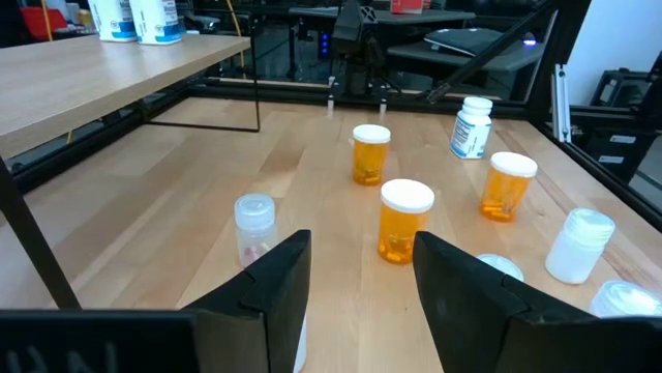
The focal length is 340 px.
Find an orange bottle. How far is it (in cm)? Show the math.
Pixel: (513, 167)
Edge pixels: (499, 221), (516, 154)
Size in pixels = √((516 − 499)² + (221 − 154)²) = 69 px
Physical size ≈ 7.6 cm
Depth = focal length × physical size / size in pixels = 340 × 7.6 / 69 = 37.4 cm
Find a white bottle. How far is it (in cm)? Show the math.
Pixel: (472, 122)
Edge pixels: (464, 157), (480, 97)
Size in pixels = √((480 − 464)² + (157 − 97)²) = 62 px
Physical size ≈ 9.0 cm
Depth = focal length × physical size / size in pixels = 340 × 9.0 / 62 = 49.4 cm
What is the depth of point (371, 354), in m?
0.231
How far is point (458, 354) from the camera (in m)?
0.076
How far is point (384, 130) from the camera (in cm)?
41.2
